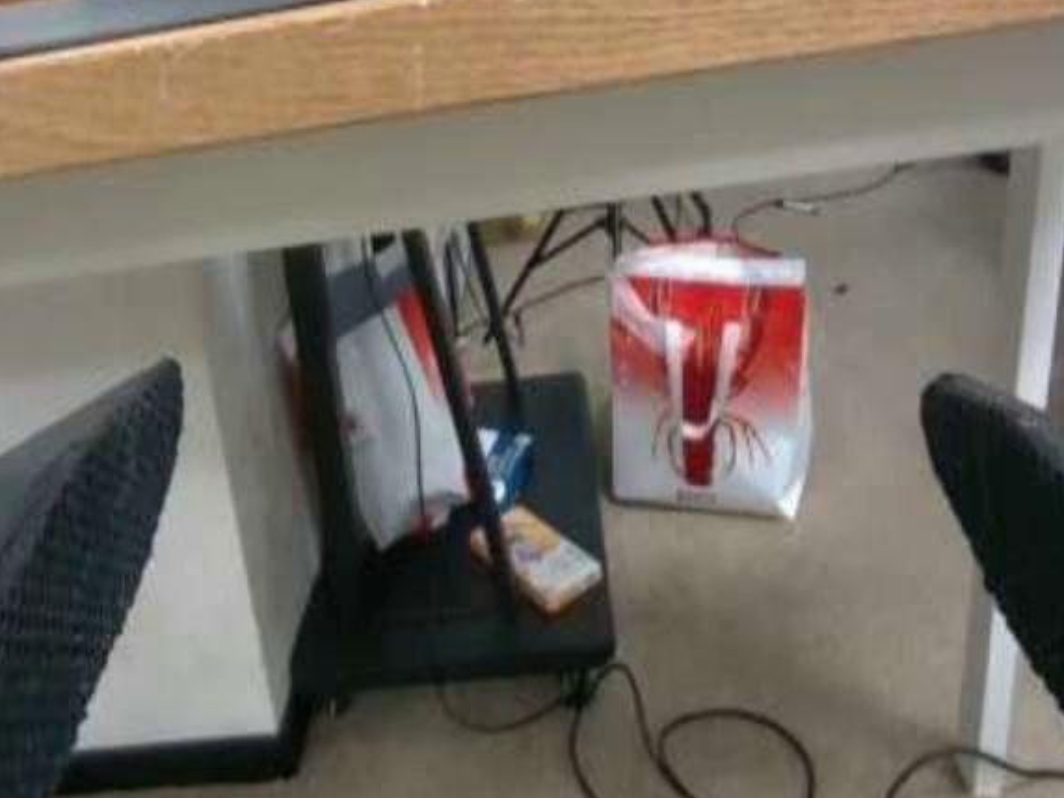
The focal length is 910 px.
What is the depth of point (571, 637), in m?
1.13
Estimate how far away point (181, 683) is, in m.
1.06
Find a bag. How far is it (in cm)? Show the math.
Position in the image: (709, 311)
Opposite edges: (612, 378), (806, 378)
Span in the image = 806 - 612 = 194 px
Physical span ≈ 28.6 cm
Depth = focal length * physical span / span in the image = 910 * 28.6 / 194 = 134.2 cm
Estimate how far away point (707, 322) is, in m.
1.35
